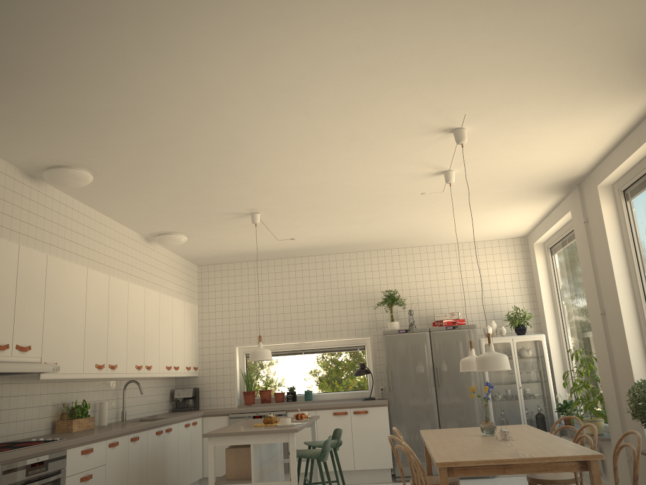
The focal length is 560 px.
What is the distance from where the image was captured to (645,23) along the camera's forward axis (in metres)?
2.86

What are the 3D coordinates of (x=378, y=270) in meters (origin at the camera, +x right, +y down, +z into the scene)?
(0.76, 0.44, 7.65)

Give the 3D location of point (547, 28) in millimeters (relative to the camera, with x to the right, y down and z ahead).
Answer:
(1143, -1067, 2842)

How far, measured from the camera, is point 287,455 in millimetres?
6690

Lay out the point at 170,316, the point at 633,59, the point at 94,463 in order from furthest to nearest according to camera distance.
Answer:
the point at 170,316 → the point at 94,463 → the point at 633,59

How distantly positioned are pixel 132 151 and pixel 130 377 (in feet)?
8.75

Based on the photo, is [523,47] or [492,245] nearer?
[523,47]

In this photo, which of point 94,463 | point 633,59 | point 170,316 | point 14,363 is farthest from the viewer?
point 170,316

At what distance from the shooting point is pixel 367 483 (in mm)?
6574

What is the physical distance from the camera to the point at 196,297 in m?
7.82

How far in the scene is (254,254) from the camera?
7.47 metres

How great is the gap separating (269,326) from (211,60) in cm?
518

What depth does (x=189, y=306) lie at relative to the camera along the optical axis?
7.48 meters

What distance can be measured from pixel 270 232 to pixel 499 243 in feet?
10.5

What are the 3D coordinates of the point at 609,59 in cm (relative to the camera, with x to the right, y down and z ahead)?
(163, -102, 318)

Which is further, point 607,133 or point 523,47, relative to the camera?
point 607,133

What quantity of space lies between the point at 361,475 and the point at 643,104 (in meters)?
4.96

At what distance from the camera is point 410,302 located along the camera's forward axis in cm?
750

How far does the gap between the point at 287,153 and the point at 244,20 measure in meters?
1.64

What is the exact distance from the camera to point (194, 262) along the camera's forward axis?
7.73 metres

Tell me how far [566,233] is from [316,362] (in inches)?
141

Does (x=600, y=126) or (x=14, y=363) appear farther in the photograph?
(x=600, y=126)

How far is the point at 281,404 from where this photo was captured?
24.2 ft
